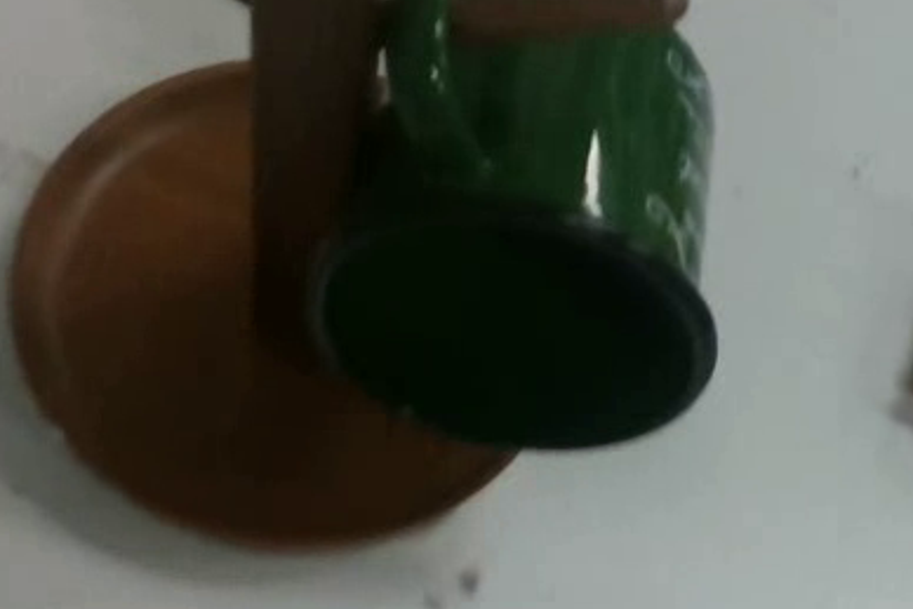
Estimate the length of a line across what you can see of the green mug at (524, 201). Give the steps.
True size: about 7.5 cm
Edges: (362, 160), (702, 247)
Apparent size = sqrt((702 - 362)^2 + (247 - 160)^2) = 351 px
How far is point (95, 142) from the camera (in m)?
0.399
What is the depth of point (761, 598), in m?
0.406
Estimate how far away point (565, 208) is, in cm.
28.6
